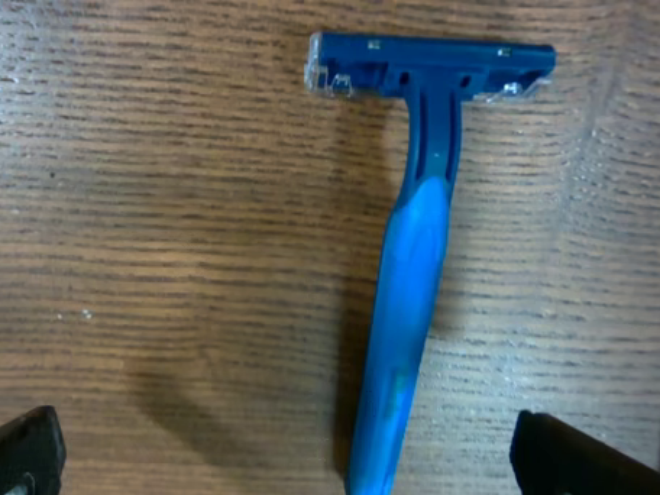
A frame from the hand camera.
Current distance from fingertips to the blue razor at column 440, row 73? Measure in cm. Answer: 7.2
